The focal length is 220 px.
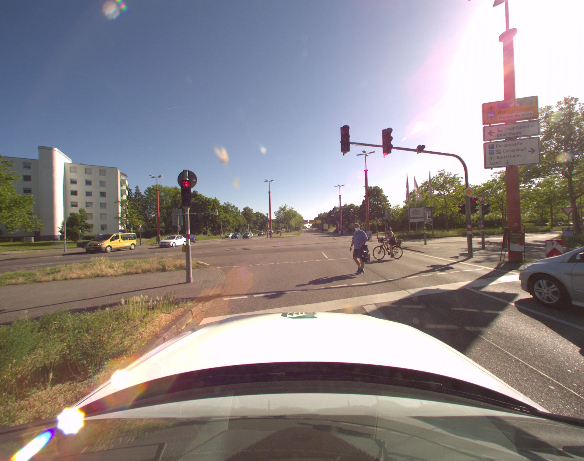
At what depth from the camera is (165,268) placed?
9.48 metres

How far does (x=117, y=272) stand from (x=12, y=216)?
142ft

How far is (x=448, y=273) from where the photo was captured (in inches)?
292

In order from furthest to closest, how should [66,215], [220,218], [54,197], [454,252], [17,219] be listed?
1. [220,218]
2. [66,215]
3. [54,197]
4. [17,219]
5. [454,252]

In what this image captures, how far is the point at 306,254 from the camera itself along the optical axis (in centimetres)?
1408

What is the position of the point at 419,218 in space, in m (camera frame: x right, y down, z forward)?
(19.31, -1.61, 34.07)

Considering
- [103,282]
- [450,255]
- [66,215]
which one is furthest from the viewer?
[66,215]

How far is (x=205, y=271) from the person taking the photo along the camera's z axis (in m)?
8.80

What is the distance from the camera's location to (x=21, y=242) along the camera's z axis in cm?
4225

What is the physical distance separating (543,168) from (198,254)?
34218 millimetres

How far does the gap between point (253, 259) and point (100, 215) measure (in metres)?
64.1

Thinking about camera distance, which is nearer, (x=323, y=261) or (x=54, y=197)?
(x=323, y=261)

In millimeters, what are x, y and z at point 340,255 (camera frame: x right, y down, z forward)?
(2709, 1586, 13234)

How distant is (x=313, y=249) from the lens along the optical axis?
18.0m

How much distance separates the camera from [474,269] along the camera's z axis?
8180 millimetres

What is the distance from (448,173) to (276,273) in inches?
1558

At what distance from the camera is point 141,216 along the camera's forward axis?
79.1 m

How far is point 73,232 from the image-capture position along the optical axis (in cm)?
4256

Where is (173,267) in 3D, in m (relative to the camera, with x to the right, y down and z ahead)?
(-5.34, 1.65, 9.53)

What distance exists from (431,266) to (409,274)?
242cm

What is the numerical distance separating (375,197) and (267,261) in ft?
198

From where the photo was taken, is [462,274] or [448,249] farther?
[448,249]

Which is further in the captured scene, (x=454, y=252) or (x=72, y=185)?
(x=72, y=185)
